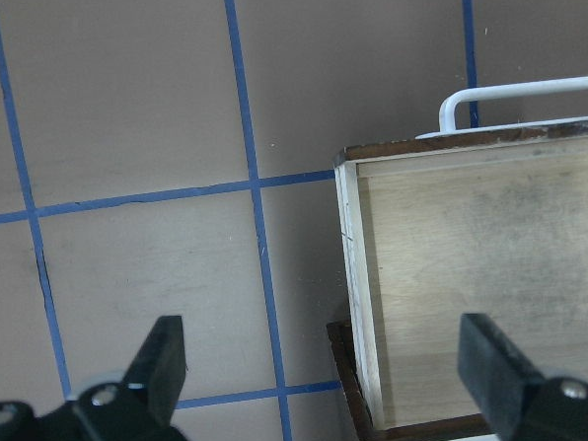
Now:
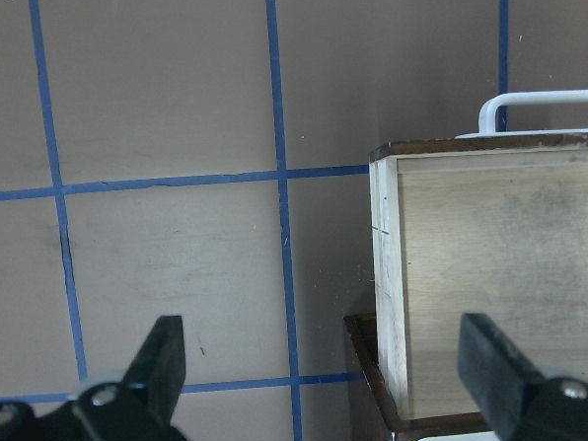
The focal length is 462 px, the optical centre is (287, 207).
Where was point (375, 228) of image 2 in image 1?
[343, 234]
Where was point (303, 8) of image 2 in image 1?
[264, 15]
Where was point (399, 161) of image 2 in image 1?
[358, 165]
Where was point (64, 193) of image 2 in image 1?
[37, 216]
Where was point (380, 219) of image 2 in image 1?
[346, 225]
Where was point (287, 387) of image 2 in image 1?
[274, 398]
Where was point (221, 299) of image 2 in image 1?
[202, 313]
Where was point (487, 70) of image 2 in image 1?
[455, 66]
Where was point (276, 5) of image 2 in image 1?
[237, 14]
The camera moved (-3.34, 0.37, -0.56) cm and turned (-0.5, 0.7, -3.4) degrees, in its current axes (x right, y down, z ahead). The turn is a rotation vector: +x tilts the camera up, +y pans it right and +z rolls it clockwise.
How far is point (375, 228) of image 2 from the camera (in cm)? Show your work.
In image 1: (343, 234)
Lens distortion: small
With the camera's turn undone = (343, 234) rotated by (0.5, -0.7, 3.4) degrees = (336, 233)
Parallax in x = 336 - 375 = -39 px
Pixels from centre = 336 - 287 = 49 px
Depth = (focal length * move right - pixels from centre * move ahead) / parallax = (462 * (-3.34) - 49 * (-0.56)) / (-39) = (-1543.08 - (-27.44)) / (-39) = -1515.64 / (-39) = 38.9 cm
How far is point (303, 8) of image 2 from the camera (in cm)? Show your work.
In image 1: (264, 15)
Lens distortion: small
With the camera's turn undone = (264, 15) rotated by (0.5, -0.7, 3.4) degrees = (270, 9)
Parallax in x = 270 - 303 = -33 px
Pixels from centre = 270 - 287 = -17 px
Depth = (focal length * move right - pixels from centre * move ahead) / parallax = (462 * (-3.34) - (-17) * (-0.56)) / (-33) = (-1543.08 - 9.52) / (-33) = -1552.6 / (-33) = 47.0 cm
